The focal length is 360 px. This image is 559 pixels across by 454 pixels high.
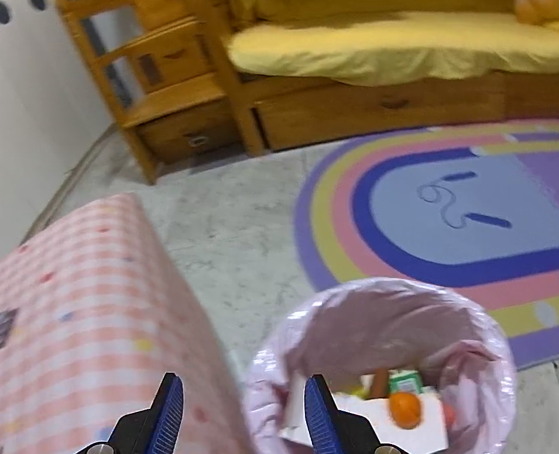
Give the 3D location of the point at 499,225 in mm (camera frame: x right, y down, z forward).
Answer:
(559, -30, 799)

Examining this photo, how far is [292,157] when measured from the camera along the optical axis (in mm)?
1275

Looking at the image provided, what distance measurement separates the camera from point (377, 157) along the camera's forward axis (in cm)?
114.3

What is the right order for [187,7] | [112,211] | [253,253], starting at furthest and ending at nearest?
1. [187,7]
2. [253,253]
3. [112,211]

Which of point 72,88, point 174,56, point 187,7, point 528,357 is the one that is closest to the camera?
point 528,357

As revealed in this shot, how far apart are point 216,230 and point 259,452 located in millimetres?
814

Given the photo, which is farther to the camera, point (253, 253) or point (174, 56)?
point (174, 56)

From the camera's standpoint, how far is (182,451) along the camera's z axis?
200 millimetres

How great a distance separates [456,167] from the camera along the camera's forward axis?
101.7cm

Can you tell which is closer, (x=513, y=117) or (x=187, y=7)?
(x=513, y=117)

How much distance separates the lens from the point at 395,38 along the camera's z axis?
1.062 meters

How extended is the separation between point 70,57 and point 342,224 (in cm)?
204.5

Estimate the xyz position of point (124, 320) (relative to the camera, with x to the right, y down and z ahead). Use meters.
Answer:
(-0.133, 0.078, 0.283)

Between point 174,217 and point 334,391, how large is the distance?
2.873 feet

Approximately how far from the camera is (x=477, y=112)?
46.05 inches

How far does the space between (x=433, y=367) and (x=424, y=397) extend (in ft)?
0.189

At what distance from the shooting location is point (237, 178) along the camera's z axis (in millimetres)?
1258

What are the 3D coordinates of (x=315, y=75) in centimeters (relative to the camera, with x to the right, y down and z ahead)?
(12.6, -50.5, 111.8)

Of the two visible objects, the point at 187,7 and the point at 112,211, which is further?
the point at 187,7

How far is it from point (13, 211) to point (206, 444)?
1572 millimetres

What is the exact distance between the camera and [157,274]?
40.0cm

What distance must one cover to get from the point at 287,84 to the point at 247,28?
2.192 feet

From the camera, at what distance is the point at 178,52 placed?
1403mm
